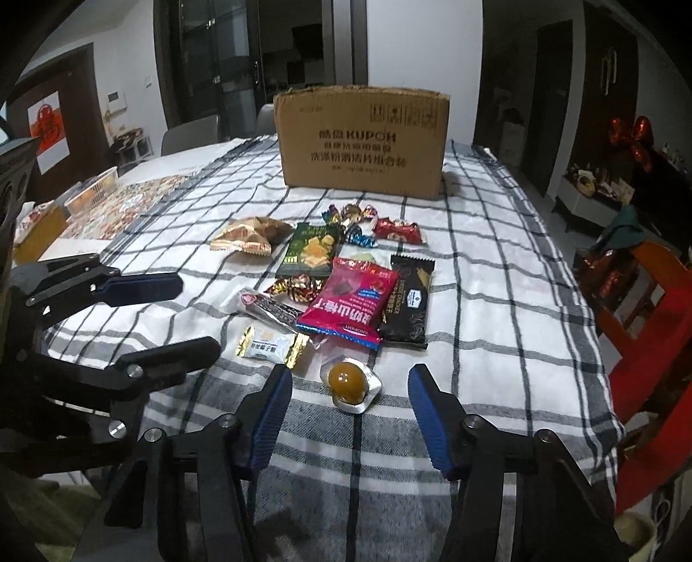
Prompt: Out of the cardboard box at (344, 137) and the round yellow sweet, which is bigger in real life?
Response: the cardboard box

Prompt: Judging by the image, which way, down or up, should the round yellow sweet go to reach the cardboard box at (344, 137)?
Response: up

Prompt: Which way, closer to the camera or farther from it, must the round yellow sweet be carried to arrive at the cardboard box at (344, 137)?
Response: farther

